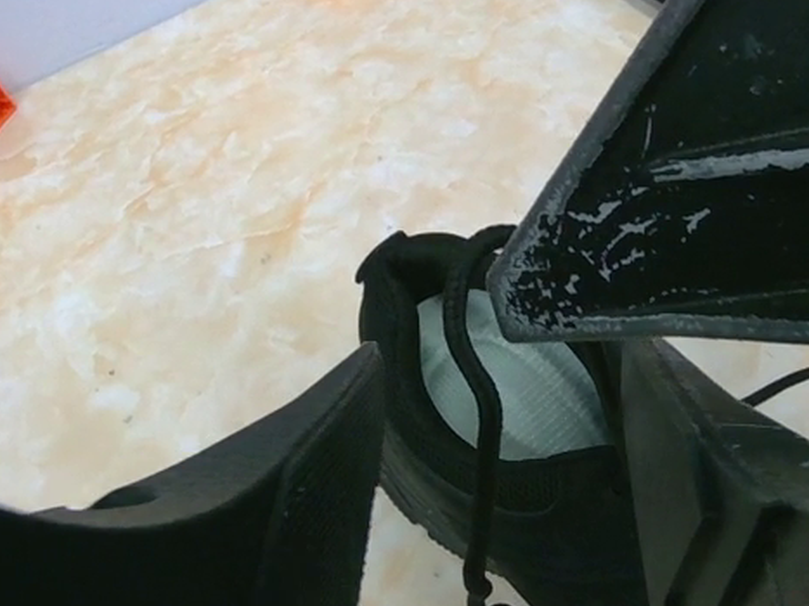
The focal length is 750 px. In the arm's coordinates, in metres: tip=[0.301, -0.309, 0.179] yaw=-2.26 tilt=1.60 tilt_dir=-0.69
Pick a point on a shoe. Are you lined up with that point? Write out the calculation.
Shoe: at (513, 487)
Going straight down, the gripper lands at: (540, 497)
Offset right in the image ≈ -0.007 m
Offset up in the image ≈ 0.005 m
Image right, in the arm's axes = (cos(yaw), sin(yaw)) = (cos(-2.26), sin(-2.26)) = (-0.636, -0.772)
Image up, in the arm's axes = (-sin(yaw), cos(yaw)) = (0.772, -0.636)
Move = offset right × image right + offset up × image up = -0.007 × (-0.636, -0.772) + 0.005 × (0.772, -0.636) = (0.008, 0.002) m
Goal = tip + move = (0.301, -0.309) + (0.008, 0.002) = (0.309, -0.307) m
Distance to move = √(0.008² + 0.002²) = 0.008 m
Lined up (within 0.02 m)? 0.008 < 0.02, so yes
